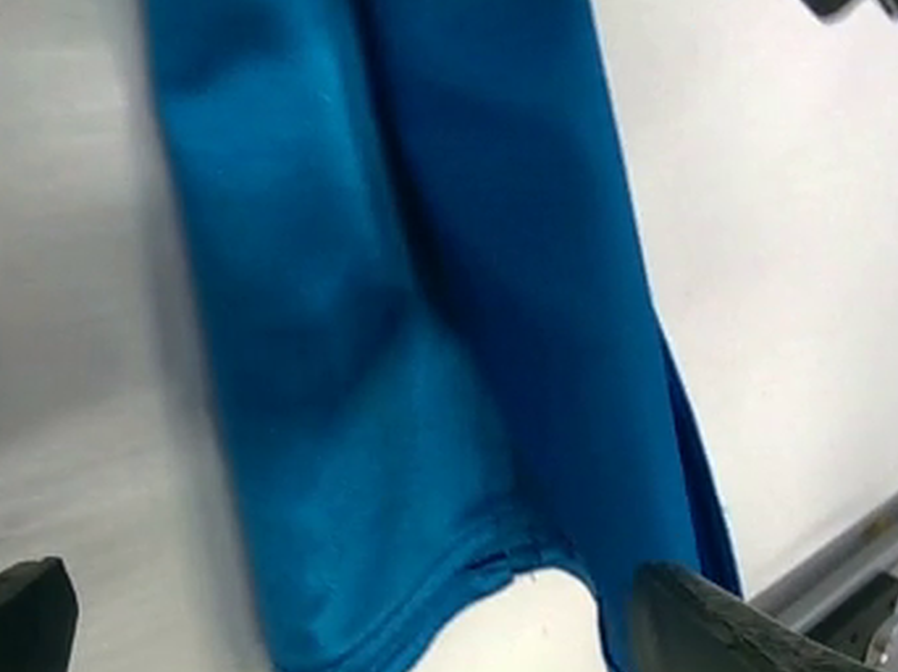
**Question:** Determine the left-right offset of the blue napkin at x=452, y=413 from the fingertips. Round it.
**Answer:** Right 2 centimetres.

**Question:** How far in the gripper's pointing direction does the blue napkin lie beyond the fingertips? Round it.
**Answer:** Around 6 centimetres.

